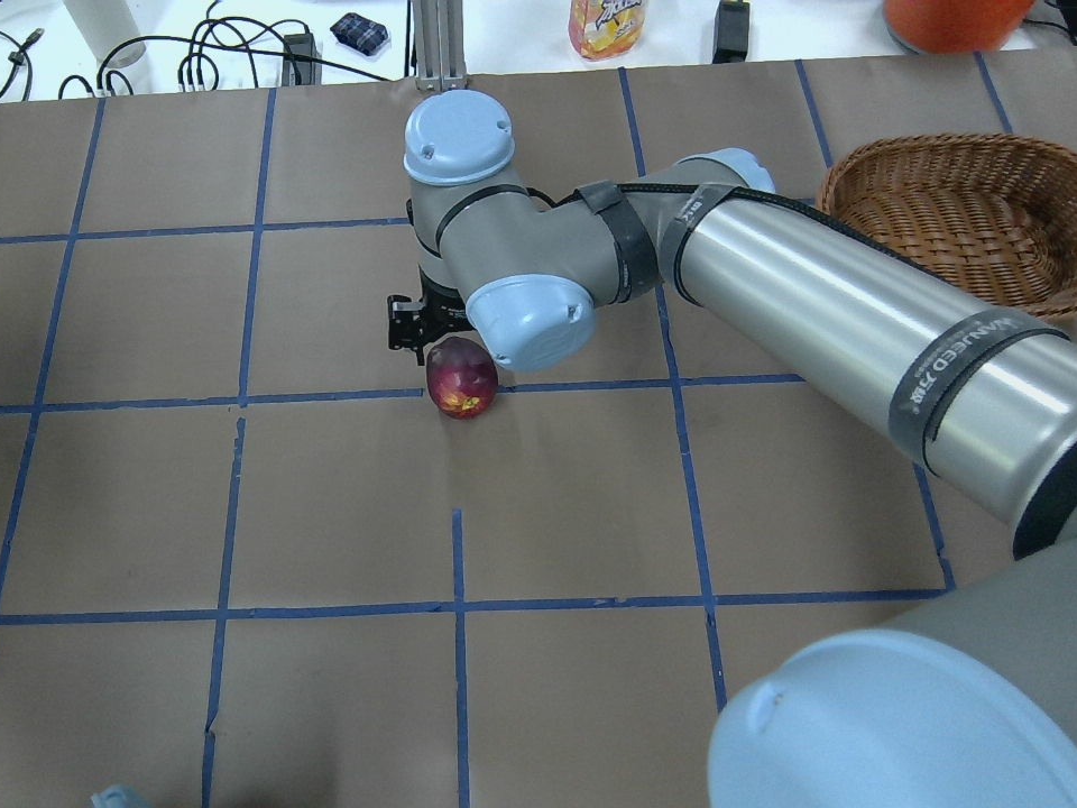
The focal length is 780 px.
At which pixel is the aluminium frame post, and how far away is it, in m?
(440, 61), 1.025 m
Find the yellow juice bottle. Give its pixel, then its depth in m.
(598, 29), 1.144 m
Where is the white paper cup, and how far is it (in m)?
(106, 25), 1.167 m
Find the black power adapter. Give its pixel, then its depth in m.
(730, 43), 1.152 m
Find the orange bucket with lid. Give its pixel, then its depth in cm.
(929, 26), 110.5 cm
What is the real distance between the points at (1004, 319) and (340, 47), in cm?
110.4
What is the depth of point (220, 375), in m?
0.907
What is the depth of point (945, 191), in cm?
94.0
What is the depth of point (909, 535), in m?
0.794
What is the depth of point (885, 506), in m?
0.802
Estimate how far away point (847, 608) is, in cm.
76.7
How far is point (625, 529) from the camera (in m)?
0.807
